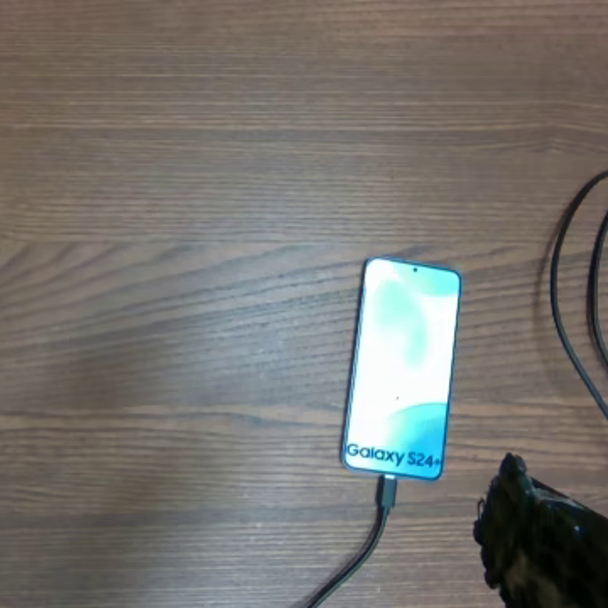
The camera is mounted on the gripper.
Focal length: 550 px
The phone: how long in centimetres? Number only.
15.8
